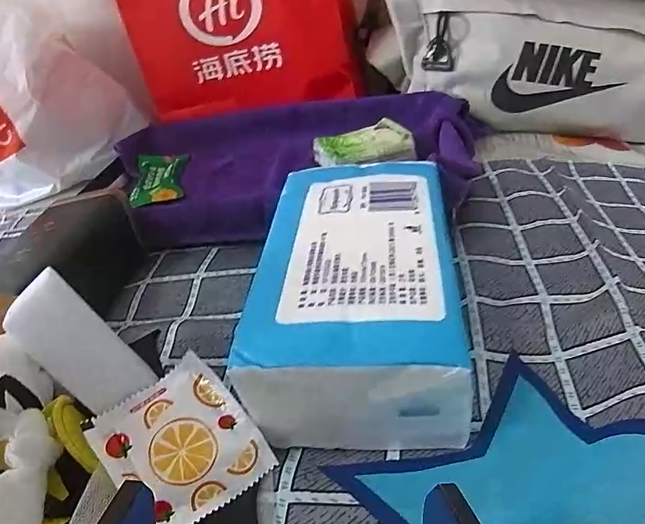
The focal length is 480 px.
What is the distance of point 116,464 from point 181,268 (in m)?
0.177

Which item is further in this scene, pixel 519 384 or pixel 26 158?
pixel 26 158

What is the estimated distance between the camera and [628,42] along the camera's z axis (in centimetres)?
37.7

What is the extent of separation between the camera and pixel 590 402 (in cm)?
18.7

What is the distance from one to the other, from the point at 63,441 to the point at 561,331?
0.246 metres

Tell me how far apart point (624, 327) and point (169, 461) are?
0.738 ft

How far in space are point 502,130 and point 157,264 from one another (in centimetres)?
35.0

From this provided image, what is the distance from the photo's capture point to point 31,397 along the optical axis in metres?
0.198

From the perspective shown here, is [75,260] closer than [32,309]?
No

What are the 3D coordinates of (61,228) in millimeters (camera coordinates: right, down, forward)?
(-172, -30, 288)

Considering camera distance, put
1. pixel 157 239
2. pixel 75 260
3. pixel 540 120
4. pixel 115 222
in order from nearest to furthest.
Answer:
pixel 75 260
pixel 115 222
pixel 157 239
pixel 540 120

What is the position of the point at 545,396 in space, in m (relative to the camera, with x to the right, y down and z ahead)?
(0.103, 0.057, 0.197)

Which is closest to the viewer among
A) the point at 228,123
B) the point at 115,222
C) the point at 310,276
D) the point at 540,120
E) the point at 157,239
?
the point at 310,276

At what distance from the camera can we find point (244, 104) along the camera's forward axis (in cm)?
50.0

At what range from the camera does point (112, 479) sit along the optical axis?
0.165m

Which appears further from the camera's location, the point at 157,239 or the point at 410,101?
the point at 410,101

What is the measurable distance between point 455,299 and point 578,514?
0.317 feet

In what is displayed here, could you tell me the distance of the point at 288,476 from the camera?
0.596 ft

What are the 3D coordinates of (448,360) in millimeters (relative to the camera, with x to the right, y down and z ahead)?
(43, 32, 157)

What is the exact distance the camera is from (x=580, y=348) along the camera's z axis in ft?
0.699

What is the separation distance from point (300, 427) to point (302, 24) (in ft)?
1.312

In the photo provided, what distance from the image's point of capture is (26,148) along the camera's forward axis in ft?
1.493

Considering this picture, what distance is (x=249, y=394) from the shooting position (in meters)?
0.175
